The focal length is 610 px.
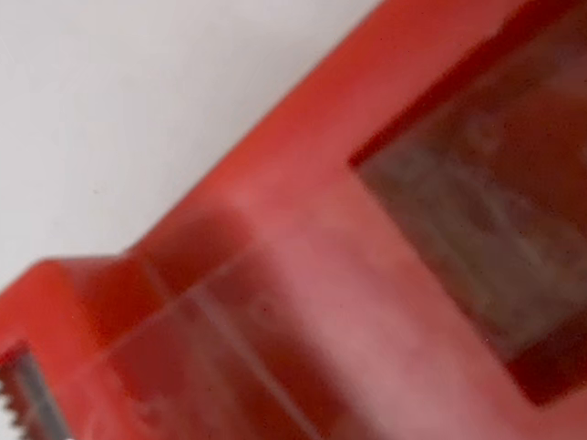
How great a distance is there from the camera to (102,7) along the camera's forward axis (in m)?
0.13

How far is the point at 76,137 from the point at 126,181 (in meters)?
0.01

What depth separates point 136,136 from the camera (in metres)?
0.13

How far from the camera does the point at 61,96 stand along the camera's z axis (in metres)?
0.13

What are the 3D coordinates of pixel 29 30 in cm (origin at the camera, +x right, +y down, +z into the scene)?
(-6.0, -4.1, 13.4)

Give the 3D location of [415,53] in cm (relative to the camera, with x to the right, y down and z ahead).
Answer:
(1.1, -1.5, 7.1)

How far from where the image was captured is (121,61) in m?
0.13

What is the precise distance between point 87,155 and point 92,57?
0.02 m

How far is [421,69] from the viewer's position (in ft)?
0.23

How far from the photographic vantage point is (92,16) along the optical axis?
13.3cm

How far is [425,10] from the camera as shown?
71 mm

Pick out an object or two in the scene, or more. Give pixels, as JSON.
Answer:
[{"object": "tape dispenser", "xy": [304, 273]}]

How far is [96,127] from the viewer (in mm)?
128
